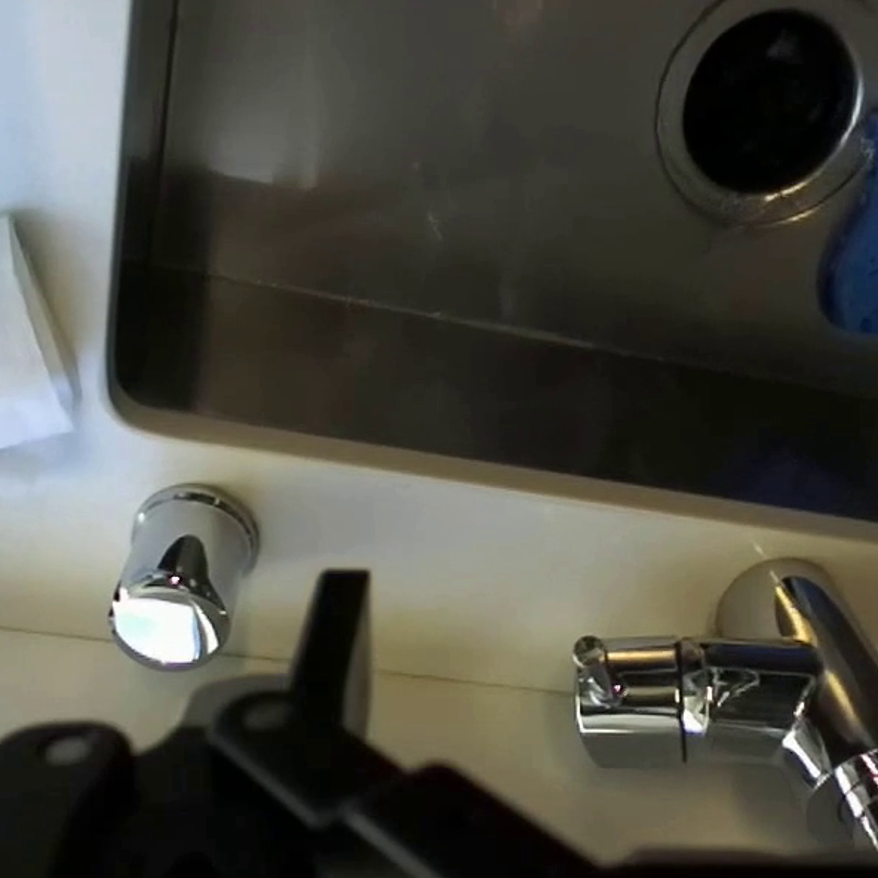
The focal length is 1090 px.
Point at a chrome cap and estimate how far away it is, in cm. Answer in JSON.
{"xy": [183, 577], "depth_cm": 36.5}
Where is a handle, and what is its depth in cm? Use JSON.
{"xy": [602, 678], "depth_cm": 38.8}
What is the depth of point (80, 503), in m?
0.405
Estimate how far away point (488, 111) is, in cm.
51.2
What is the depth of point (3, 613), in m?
0.428
